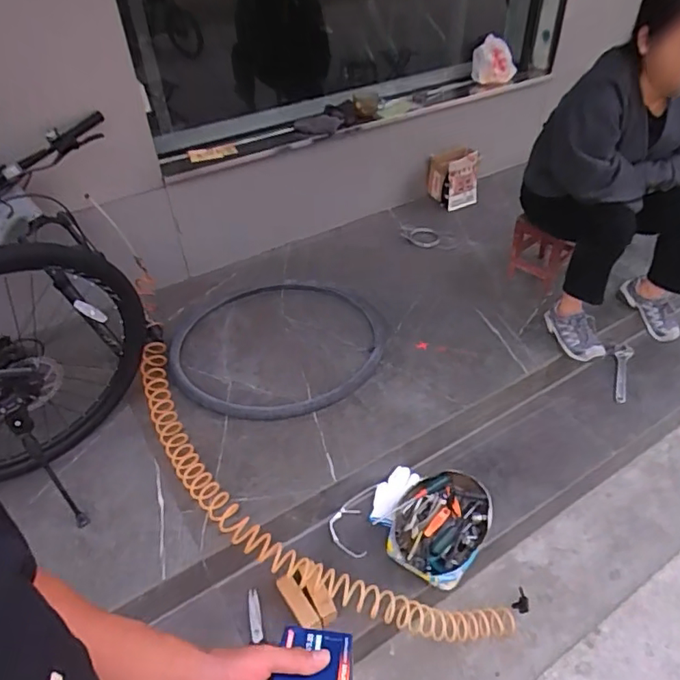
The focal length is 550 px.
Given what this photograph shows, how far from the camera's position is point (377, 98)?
2.020 metres

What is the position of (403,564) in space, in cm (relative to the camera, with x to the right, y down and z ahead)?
(16.0, 56.8, 138.1)

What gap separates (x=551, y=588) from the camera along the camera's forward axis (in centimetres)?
148.3

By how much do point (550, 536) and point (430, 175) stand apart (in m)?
1.498

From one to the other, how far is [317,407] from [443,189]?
1.236 metres

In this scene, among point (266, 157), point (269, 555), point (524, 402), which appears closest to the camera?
point (269, 555)

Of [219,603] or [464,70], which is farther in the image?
[464,70]

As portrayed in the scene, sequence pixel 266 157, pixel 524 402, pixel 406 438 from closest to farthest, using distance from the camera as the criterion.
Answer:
pixel 406 438 → pixel 524 402 → pixel 266 157

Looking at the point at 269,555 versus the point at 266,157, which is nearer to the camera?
the point at 269,555

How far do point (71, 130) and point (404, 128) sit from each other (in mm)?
1202

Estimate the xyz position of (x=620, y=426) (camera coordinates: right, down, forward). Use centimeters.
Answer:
(86.7, 26.8, 169.0)

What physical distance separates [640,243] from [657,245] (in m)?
0.045

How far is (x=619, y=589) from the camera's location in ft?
4.843

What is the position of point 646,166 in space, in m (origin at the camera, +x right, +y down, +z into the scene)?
(0.828, -0.468, 1.473)

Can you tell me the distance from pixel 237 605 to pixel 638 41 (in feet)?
5.254

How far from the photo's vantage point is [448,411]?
158.1 cm

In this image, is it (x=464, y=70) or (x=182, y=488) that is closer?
(x=182, y=488)

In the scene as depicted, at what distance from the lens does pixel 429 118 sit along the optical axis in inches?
83.57

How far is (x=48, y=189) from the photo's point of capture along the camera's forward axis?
1571 millimetres

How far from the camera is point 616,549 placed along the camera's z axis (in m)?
1.560

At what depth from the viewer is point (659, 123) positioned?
1.391 metres

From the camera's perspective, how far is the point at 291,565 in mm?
1321

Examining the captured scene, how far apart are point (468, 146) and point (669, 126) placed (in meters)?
0.947
